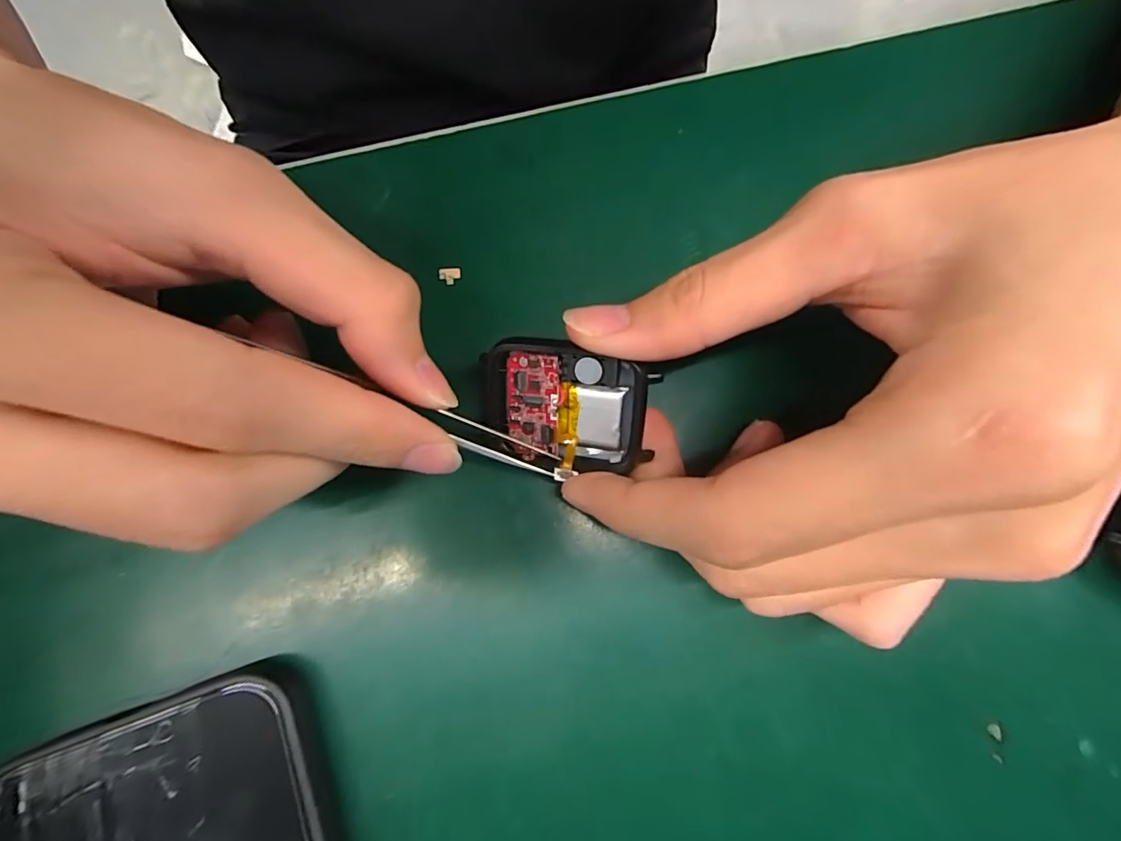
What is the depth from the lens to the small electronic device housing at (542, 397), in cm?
13.1
